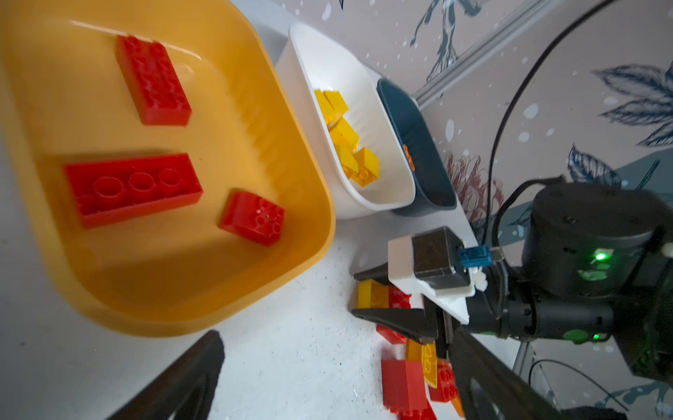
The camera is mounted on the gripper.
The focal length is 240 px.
From the camera's view, which of the two is not the rightmost: the yellow brick at (365, 158) or the red lego at (157, 93)?
A: the yellow brick
B: the red lego
-> B
Measuring how far the red lego at (157, 93) is from the yellow brick at (365, 158), with the tape's end hooked on the red lego at (157, 93), which way does the tape run across the photo: left or right?
A: left
B: right
-> B
Does the red lego at (157, 93) fail to be nearer the camera than the yellow brick at (365, 158)?
A: no
B: yes
-> A
